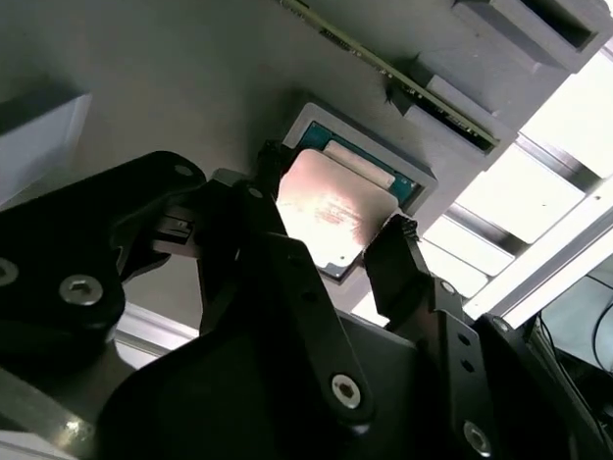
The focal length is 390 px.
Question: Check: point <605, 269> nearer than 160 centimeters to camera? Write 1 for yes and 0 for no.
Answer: 1

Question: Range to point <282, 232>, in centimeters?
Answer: That's 9.8 centimeters.

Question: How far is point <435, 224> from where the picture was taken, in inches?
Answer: Approximately 6.9 inches.

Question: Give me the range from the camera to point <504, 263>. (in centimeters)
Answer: 18.8 centimeters from the camera.

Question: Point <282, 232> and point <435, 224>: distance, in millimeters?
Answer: About 101 millimeters apart.

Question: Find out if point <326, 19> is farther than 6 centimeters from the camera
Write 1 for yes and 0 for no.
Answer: 1

